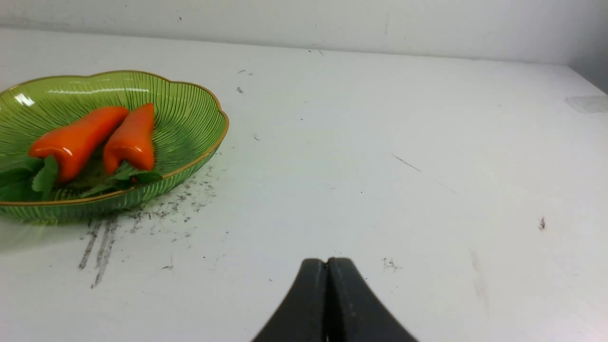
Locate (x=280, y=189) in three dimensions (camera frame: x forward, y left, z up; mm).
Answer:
(395, 30, -10)

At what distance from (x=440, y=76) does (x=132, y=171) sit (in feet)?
1.572

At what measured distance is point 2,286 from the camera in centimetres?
28.6

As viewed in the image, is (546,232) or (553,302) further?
(546,232)

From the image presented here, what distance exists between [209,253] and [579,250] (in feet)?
0.969

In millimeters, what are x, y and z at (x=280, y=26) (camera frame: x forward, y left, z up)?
(706, 53, 249)

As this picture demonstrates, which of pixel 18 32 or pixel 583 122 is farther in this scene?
pixel 18 32

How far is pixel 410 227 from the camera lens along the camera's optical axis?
0.362 meters

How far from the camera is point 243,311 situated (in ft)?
0.926

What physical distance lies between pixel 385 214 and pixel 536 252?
122mm

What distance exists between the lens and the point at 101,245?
323 millimetres

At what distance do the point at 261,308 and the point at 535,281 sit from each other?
20.1cm

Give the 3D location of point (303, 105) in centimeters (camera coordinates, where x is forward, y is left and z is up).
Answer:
(54.5, 1.3, 9.3)

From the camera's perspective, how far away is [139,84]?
481 millimetres

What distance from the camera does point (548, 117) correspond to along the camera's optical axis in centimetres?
55.9

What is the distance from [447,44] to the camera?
0.715m

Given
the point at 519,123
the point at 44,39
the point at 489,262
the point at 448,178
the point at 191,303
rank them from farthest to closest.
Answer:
1. the point at 44,39
2. the point at 519,123
3. the point at 448,178
4. the point at 489,262
5. the point at 191,303

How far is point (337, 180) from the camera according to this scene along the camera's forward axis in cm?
41.3

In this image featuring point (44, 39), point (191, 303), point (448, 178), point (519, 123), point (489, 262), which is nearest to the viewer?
point (191, 303)

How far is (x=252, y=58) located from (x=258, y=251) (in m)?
0.427

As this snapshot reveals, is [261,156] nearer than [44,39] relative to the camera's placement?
Yes

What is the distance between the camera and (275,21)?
0.701 meters

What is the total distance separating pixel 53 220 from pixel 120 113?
14.6 cm
